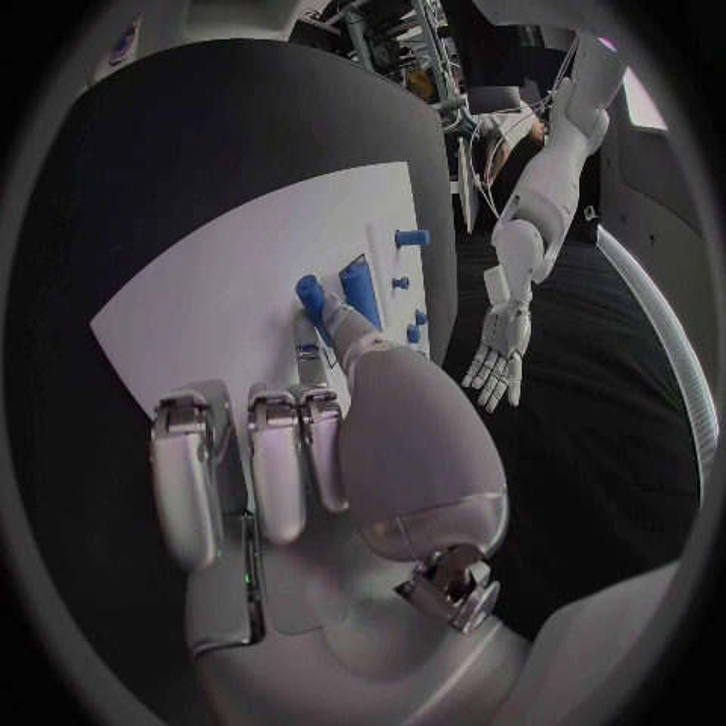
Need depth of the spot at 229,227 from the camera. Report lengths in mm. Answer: around 105mm
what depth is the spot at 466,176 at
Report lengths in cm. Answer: around 104.3cm
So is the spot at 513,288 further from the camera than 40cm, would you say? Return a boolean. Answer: false
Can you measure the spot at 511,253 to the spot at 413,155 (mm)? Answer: around 223mm
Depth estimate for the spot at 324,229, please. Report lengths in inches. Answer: around 6.5in
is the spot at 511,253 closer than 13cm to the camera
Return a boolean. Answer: false
